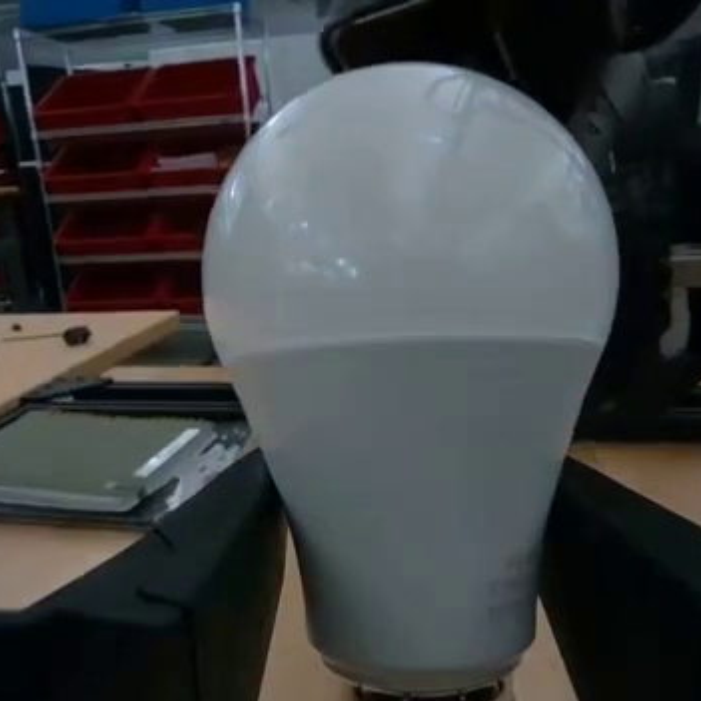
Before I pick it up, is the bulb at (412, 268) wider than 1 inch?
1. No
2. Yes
2.

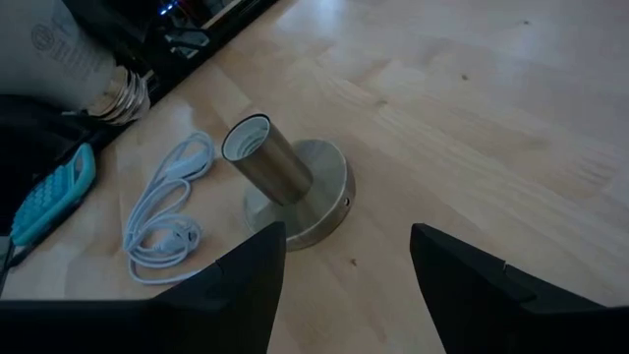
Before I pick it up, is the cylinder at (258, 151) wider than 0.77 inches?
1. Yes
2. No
1.

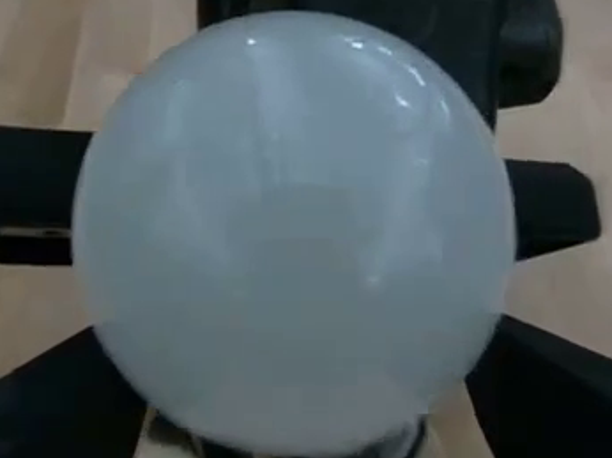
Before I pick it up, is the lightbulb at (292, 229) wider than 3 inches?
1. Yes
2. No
2.

